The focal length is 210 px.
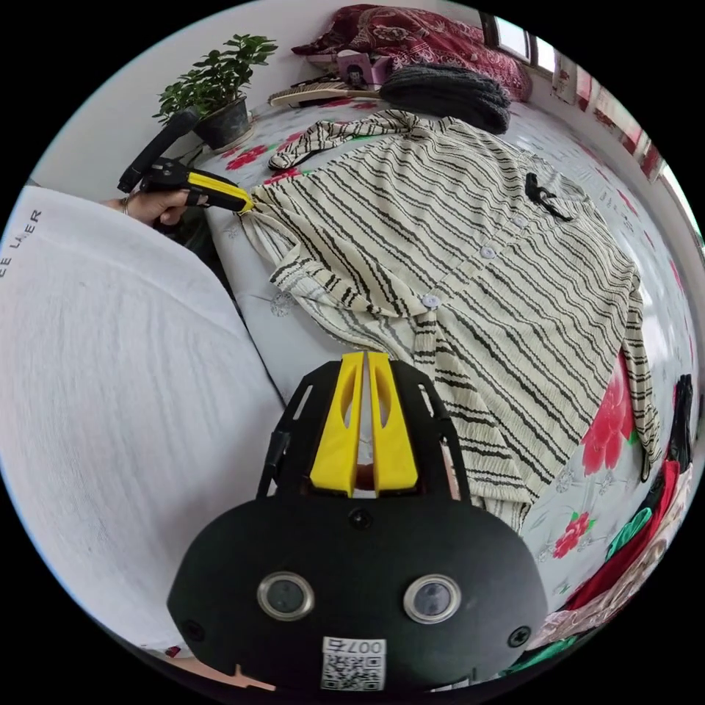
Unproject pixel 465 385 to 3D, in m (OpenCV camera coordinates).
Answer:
(0.108, 0.025, 0.181)

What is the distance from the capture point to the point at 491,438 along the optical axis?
0.168 m

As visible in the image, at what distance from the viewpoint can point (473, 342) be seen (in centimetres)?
19.2

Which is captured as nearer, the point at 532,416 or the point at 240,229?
the point at 532,416

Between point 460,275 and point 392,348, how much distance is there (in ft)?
0.399

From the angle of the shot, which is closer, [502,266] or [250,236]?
[502,266]

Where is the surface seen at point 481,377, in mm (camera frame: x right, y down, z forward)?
(129, 19, 183)

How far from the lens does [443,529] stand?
0.040 m

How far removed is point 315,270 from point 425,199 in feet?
0.660

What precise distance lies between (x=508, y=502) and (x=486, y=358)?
16.4 centimetres

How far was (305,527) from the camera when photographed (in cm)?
4.2

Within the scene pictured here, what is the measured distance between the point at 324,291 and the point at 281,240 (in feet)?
0.380

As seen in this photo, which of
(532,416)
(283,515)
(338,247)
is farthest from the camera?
(338,247)

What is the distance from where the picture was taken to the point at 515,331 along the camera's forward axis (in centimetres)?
18.6

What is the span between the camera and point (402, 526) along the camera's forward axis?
4.2 cm

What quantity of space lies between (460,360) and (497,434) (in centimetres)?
8.4

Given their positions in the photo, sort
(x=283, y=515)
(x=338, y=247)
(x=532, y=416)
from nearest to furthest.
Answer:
(x=283, y=515) → (x=532, y=416) → (x=338, y=247)

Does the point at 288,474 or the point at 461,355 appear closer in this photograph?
the point at 288,474

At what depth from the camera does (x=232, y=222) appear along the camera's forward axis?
290 mm

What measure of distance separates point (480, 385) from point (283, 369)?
21.4 centimetres

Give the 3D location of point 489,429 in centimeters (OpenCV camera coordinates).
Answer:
(13.4, 6.9, 17.0)

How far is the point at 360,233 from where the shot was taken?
0.243 m

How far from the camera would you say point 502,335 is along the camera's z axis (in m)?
0.188
